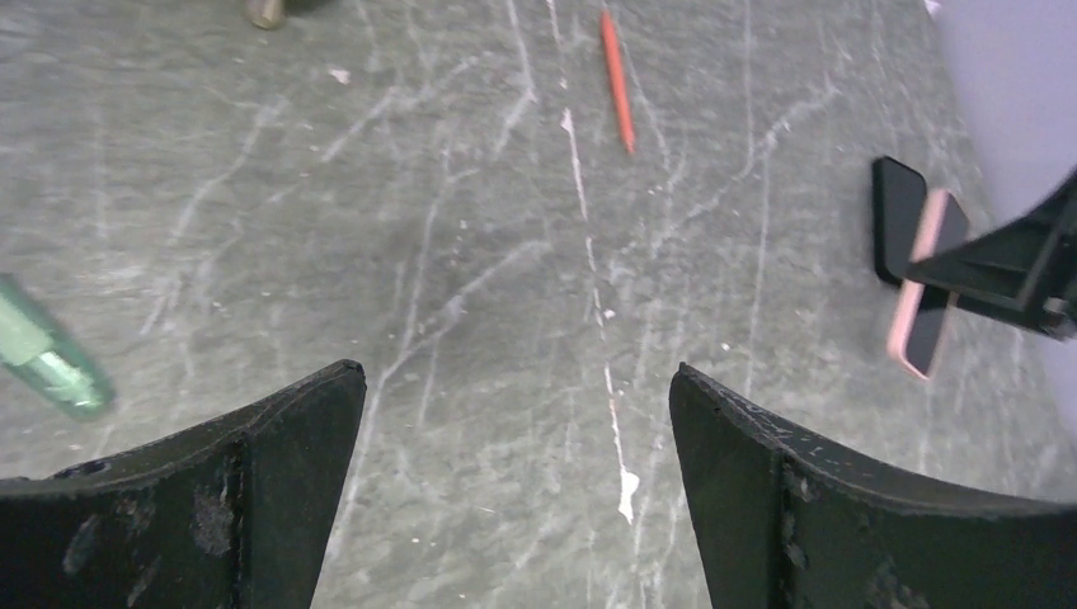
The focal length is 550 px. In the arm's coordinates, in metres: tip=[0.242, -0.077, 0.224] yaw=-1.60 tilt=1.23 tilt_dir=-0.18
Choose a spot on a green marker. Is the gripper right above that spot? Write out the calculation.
Green marker: pixel (42, 355)
Spot straight below the gripper: (385, 433)
Offset right in the image ~ -0.174 m
Offset up in the image ~ 0.028 m
Image right, in the arm's axes = (cos(yaw), sin(yaw)) = (cos(-1.60), sin(-1.60)) = (-0.029, -1.000)
Image up, in the arm's axes = (-sin(yaw), cos(yaw)) = (1.000, -0.029)
Move = offset right * image right + offset up * image up = -0.174 * (-0.029, -1.000) + 0.028 * (1.000, -0.029) = (0.033, 0.173) m
Target = tip + move = (0.242, -0.077) + (0.033, 0.173) = (0.275, 0.096) m
Distance to move = sqrt(0.033**2 + 0.173**2) = 0.176 m
Lined up (within 0.02 m)? 0.176 >= 0.02, so no
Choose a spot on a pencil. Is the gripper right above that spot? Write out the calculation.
Pencil: pixel (622, 107)
Spot straight below the gripper: (385, 433)
Offset right in the image ~ 0.169 m
Offset up in the image ~ 0.282 m
Image right, in the arm's axes = (cos(yaw), sin(yaw)) = (cos(-1.60), sin(-1.60)) = (-0.029, -1.000)
Image up, in the arm's axes = (-sin(yaw), cos(yaw)) = (1.000, -0.029)
Move = offset right * image right + offset up * image up = 0.169 * (-0.029, -1.000) + 0.282 * (1.000, -0.029) = (0.277, -0.177) m
Target = tip + move = (0.242, -0.077) + (0.277, -0.177) = (0.519, -0.254) m
Distance to move = sqrt(0.277**2 + (-0.177)**2) = 0.329 m
Lined up (within 0.02 m)? 0.329 >= 0.02, so no
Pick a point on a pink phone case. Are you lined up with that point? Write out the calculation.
Pink phone case: pixel (932, 215)
Spot straight below the gripper: (385, 433)
Offset right in the image ~ 0.394 m
Offset up in the image ~ 0.182 m
Image right, in the arm's axes = (cos(yaw), sin(yaw)) = (cos(-1.60), sin(-1.60)) = (-0.029, -1.000)
Image up, in the arm's axes = (-sin(yaw), cos(yaw)) = (1.000, -0.029)
Move = offset right * image right + offset up * image up = 0.394 * (-0.029, -1.000) + 0.182 * (1.000, -0.029) = (0.171, -0.399) m
Target = tip + move = (0.242, -0.077) + (0.171, -0.399) = (0.413, -0.476) m
Distance to move = sqrt(0.171**2 + (-0.399)**2) = 0.434 m
Lined up (within 0.02 m)? 0.434 >= 0.02, so no
